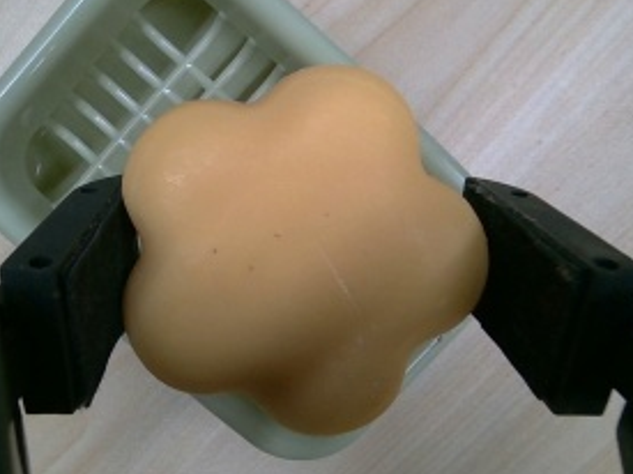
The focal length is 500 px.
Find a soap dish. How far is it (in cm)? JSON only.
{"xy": [173, 31], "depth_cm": 13.3}
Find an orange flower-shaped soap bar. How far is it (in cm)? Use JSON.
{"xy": [314, 263], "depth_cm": 7.9}
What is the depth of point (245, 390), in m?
0.084
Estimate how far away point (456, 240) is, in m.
0.084
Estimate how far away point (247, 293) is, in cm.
7.9
